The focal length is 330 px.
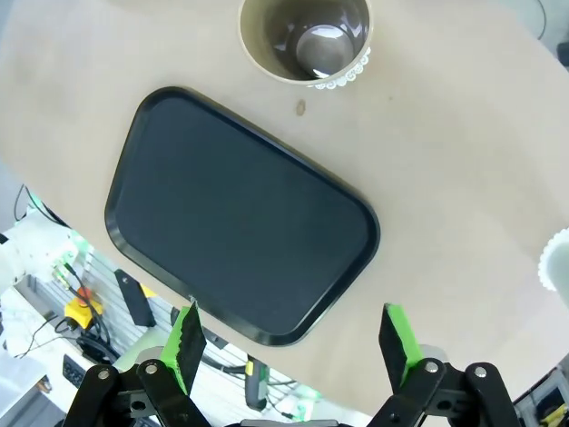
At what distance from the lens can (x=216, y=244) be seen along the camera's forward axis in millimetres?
426

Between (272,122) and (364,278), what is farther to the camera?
(364,278)

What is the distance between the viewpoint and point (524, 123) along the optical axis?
29.7 centimetres

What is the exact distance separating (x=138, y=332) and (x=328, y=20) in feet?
2.572

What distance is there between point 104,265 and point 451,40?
78.3 cm

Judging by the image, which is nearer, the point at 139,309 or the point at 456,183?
the point at 456,183

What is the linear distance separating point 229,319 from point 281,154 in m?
0.254

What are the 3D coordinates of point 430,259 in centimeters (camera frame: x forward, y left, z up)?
(37.7, -18.0, -5.6)

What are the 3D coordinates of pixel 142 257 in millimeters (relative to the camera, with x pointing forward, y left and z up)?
(463, 213, -65)

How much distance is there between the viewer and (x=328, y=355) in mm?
460

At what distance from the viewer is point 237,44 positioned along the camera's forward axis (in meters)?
0.339

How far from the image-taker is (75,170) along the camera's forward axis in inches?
17.58

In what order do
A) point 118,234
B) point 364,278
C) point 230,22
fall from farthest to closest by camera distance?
1. point 118,234
2. point 364,278
3. point 230,22

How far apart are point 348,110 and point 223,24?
6.88 inches

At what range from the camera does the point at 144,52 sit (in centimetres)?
36.2

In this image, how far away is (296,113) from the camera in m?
0.354

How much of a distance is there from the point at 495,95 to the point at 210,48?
12.89 inches

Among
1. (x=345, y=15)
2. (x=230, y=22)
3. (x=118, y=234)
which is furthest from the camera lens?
(x=118, y=234)

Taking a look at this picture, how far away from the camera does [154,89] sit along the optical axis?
37.7 cm

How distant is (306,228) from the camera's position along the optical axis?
39.1cm

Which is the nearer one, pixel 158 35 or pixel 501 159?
pixel 501 159

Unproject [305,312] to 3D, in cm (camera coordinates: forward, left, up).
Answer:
(43.2, -2.8, -13.3)

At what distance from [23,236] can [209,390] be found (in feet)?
1.940
